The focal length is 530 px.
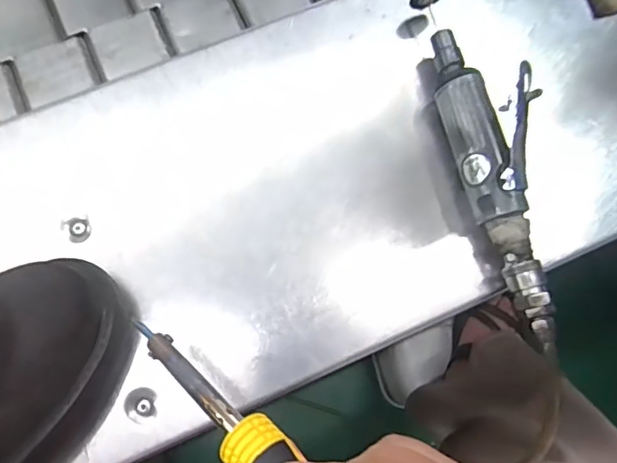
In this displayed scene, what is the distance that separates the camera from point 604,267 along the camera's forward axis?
4.302 ft

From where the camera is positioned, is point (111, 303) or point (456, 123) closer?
point (111, 303)

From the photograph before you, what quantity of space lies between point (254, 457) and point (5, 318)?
159 millimetres

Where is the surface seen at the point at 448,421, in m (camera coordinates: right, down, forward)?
(0.182, 0.251, 0.698)

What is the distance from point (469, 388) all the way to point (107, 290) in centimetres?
53.9

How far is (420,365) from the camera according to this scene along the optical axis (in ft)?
2.82

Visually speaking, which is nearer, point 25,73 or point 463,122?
point 463,122

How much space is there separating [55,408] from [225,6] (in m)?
0.34

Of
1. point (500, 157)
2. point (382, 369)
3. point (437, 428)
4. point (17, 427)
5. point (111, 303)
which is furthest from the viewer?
point (382, 369)

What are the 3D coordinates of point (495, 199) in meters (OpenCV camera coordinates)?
(0.116, -0.019, 0.343)

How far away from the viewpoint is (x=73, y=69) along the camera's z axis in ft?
1.39

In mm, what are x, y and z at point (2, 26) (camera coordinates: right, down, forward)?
(-254, -169, 425)

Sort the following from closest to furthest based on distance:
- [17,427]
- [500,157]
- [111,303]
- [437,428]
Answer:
[17,427], [111,303], [500,157], [437,428]

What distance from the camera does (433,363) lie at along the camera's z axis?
0.85 metres

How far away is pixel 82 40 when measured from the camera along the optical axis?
0.43m

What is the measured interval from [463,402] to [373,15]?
502 millimetres

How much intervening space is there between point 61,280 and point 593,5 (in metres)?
0.43

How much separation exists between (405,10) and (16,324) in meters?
0.34

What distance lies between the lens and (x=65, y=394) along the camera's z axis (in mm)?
273

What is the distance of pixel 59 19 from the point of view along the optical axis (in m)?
0.43

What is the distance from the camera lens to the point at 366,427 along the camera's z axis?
104.7cm

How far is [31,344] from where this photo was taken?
25.7cm

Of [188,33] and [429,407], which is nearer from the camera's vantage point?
[188,33]
